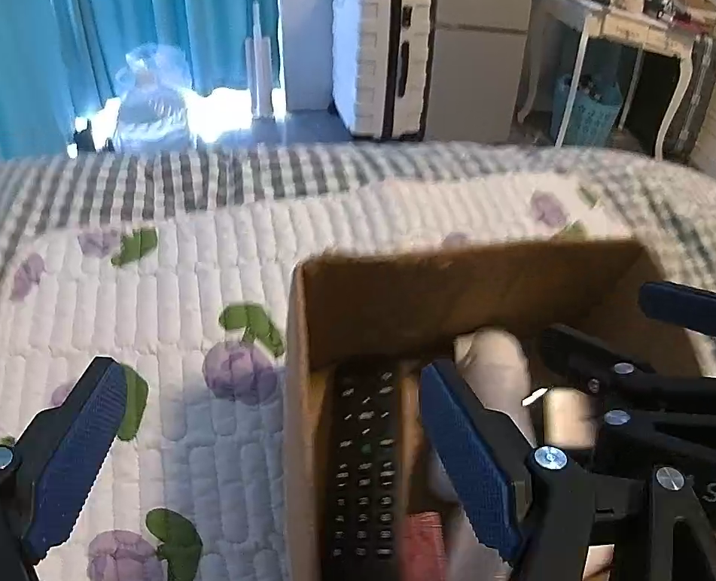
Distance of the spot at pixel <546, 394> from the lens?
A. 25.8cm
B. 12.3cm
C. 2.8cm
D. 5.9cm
A. 25.8cm
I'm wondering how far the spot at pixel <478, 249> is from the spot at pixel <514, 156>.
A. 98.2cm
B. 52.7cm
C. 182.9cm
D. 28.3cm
D. 28.3cm
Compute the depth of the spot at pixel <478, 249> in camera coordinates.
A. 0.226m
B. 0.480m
A. 0.226m
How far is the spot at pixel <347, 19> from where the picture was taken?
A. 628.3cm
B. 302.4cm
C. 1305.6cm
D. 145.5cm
D. 145.5cm
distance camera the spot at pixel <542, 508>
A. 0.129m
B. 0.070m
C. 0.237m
B. 0.070m
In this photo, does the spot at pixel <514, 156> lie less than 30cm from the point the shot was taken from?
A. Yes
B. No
B. No
